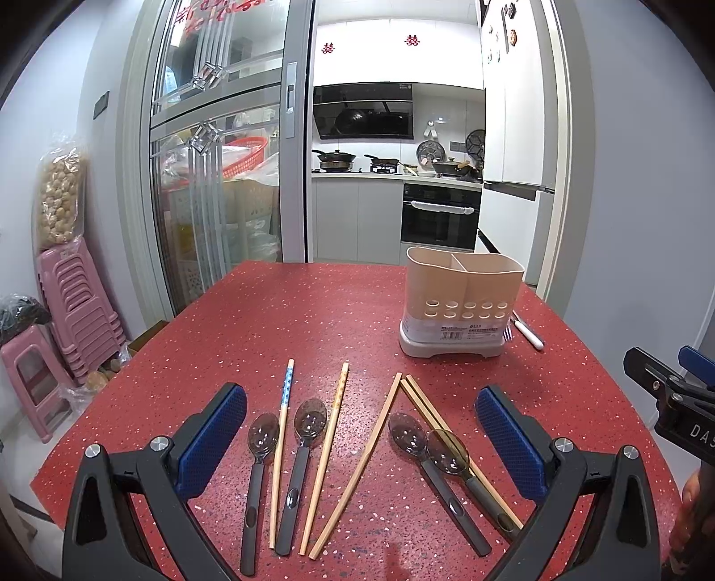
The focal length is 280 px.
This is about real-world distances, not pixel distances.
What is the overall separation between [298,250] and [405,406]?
1.818ft

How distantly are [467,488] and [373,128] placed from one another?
260.5 cm

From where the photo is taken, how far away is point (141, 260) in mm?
845

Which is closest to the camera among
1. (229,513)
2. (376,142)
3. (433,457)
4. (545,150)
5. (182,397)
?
(229,513)

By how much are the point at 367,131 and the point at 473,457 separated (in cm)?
257.6

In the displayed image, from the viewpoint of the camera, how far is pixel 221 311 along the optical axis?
1.542ft

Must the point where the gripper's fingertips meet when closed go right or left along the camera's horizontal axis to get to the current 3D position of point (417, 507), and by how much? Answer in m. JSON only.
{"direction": "right", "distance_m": 0.046}

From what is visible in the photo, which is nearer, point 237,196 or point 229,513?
point 229,513

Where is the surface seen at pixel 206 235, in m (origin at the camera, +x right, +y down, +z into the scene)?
(-0.504, -0.229, 0.781)

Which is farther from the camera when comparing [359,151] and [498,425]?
[359,151]

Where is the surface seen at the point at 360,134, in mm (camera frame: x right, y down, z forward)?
(-5, -1553, 2166)

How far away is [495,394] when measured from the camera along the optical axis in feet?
0.304

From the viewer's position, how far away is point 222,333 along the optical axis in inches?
15.91

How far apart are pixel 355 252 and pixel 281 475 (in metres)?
2.073

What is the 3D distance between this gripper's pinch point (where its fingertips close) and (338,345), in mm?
261

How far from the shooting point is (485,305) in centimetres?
32.6

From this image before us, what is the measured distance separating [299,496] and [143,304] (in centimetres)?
115.5

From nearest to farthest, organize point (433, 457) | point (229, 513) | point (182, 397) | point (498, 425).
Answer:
point (498, 425), point (229, 513), point (433, 457), point (182, 397)

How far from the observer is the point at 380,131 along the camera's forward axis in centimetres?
211.5

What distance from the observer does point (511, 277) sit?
1.006 feet

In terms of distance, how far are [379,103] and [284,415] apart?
250.6 centimetres

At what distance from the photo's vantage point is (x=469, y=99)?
175.9 cm

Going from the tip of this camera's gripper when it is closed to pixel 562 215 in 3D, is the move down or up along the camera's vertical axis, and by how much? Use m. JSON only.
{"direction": "up", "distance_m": 0.234}

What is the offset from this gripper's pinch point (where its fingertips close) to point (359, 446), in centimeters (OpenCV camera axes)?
(-0.1, 9.9, 10.9)

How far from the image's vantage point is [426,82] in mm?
1548

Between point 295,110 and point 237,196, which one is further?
point 237,196

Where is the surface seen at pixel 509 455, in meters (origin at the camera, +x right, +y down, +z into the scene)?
(0.051, 0.052, 0.075)
